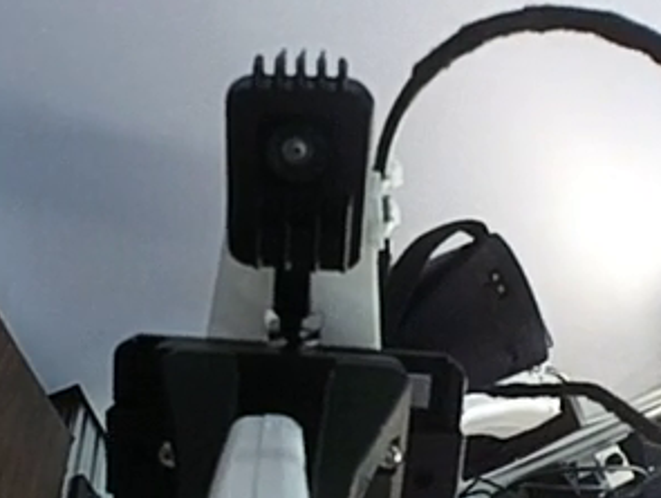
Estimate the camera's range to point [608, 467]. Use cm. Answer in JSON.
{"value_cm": 90.6}
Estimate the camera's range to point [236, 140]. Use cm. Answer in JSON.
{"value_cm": 18.3}
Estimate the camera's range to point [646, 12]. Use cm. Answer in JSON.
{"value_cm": 75.1}
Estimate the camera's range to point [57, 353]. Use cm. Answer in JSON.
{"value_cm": 74.4}
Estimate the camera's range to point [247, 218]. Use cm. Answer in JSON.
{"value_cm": 19.3}
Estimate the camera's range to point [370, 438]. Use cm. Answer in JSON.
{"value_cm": 16.3}
